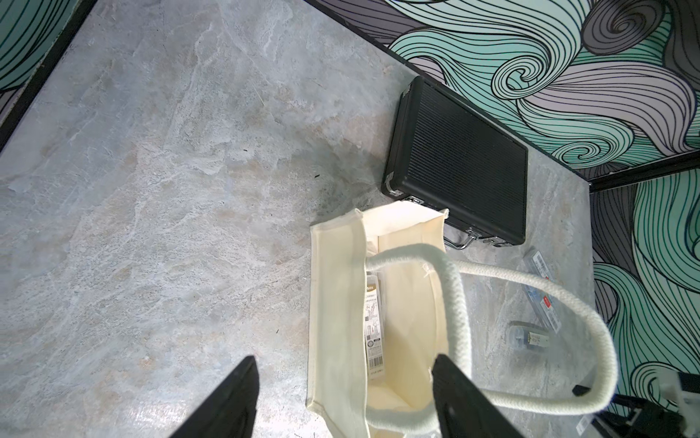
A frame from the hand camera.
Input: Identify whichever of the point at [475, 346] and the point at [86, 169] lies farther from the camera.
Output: The point at [475, 346], by depth.
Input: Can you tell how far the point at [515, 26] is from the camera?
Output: 45.7 cm.
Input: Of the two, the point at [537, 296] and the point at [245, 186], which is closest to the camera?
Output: The point at [245, 186] is closer to the camera.
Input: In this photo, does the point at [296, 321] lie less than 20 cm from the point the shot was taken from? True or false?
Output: False.
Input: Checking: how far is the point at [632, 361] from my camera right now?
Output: Looks like 61.8 cm.
